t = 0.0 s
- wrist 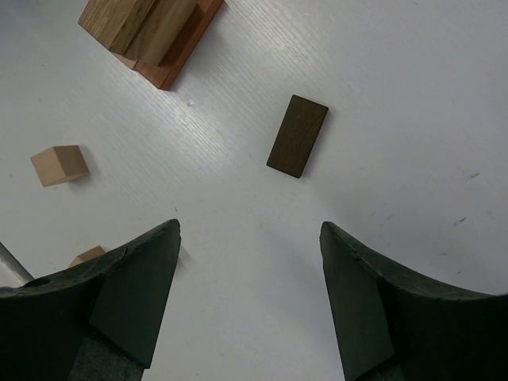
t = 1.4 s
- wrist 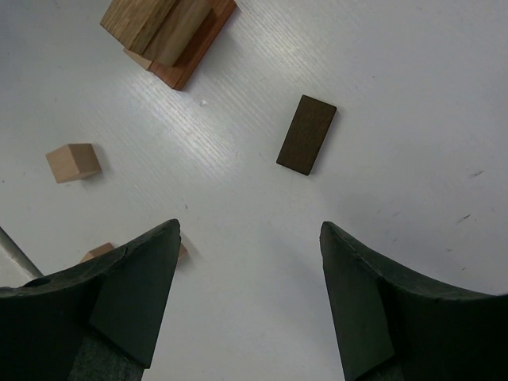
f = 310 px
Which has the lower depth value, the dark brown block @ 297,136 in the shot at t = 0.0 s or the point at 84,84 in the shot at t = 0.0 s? the dark brown block @ 297,136 in the shot at t = 0.0 s
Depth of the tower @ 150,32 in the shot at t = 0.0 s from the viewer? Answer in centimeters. about 21.9 centimeters
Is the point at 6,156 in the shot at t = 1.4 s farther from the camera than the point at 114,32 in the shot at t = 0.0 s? yes
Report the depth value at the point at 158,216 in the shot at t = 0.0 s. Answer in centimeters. about 30.2 centimeters
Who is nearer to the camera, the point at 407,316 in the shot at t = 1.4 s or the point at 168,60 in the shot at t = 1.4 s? the point at 407,316 in the shot at t = 1.4 s
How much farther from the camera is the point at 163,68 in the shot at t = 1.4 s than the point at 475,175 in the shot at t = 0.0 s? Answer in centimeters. 3.7 centimeters
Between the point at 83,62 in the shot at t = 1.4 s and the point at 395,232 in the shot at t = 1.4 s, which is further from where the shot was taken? the point at 83,62 in the shot at t = 1.4 s
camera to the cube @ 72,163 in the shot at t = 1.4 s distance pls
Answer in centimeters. about 29.1 centimeters
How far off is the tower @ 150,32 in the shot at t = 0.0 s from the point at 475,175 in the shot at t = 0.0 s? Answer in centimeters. about 26.1 centimeters
